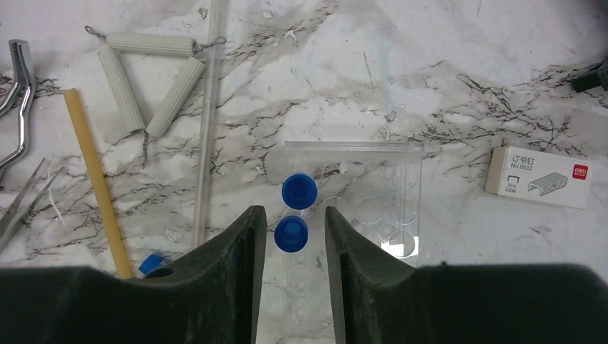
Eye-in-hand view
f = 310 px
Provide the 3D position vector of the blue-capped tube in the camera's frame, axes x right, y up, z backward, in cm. (-0.5, -2.2, -11.6)
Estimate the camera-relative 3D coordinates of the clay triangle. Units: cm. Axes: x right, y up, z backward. (-10.4, 5.6, -19.9)
